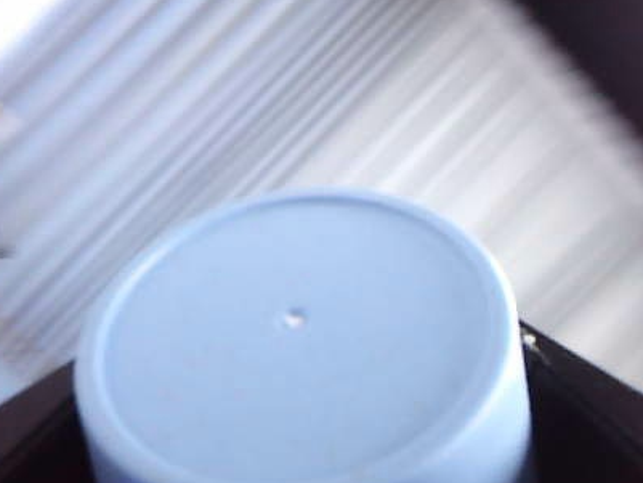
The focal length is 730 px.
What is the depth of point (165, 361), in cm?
9.2
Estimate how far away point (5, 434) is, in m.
0.090
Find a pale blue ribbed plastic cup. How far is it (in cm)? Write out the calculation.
Location: (302, 395)
Opposite edges: (76, 385), (525, 385)
Apparent size = 525 - 76 = 449 px
Real size ≈ 5.6 cm
Depth = focal length · real size / apparent size = 730 · 5.6 / 449 = 9.1 cm
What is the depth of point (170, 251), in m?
0.106
